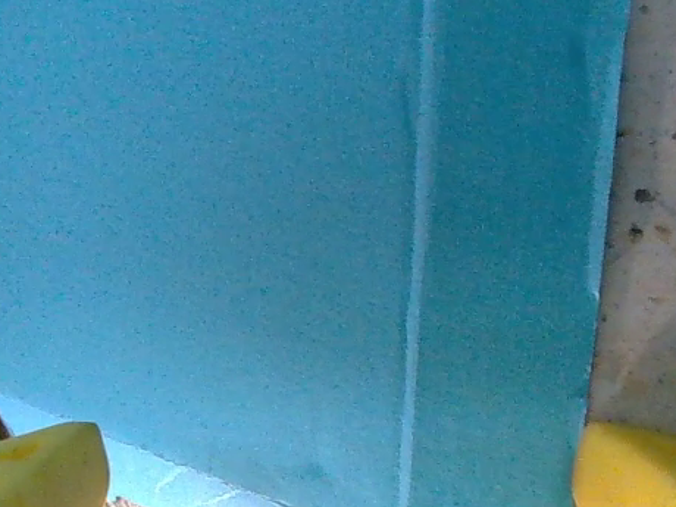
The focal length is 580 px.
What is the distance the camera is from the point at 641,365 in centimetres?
8.6

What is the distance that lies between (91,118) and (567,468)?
122 millimetres

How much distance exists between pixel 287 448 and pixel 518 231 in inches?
2.66

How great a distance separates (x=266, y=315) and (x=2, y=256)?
0.298 feet

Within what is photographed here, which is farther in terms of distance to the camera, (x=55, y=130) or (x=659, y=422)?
(x=55, y=130)

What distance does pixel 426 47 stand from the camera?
0.09m

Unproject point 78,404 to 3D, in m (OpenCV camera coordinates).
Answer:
(-0.070, 0.041, 0.156)

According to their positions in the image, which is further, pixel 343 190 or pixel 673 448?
pixel 343 190

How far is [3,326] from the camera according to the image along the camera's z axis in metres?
0.17

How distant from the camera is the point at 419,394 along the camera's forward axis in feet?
0.35

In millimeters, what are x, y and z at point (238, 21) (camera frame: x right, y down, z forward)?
(-19, -45, 109)

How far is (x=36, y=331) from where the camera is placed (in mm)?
159

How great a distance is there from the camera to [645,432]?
0.08 meters

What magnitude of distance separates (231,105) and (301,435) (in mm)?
69

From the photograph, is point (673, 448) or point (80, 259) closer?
point (673, 448)

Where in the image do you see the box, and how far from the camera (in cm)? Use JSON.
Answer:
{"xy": [229, 144], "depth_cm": 11.5}

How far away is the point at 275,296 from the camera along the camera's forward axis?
0.12 metres

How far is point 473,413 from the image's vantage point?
3.97 inches
